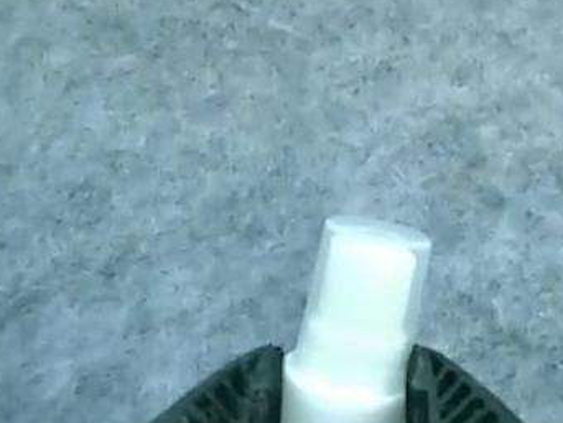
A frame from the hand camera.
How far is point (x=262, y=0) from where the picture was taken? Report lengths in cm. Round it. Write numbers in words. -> nineteen centimetres
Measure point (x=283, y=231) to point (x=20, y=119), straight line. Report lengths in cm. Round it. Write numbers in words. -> seven centimetres
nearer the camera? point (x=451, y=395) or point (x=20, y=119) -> point (x=451, y=395)
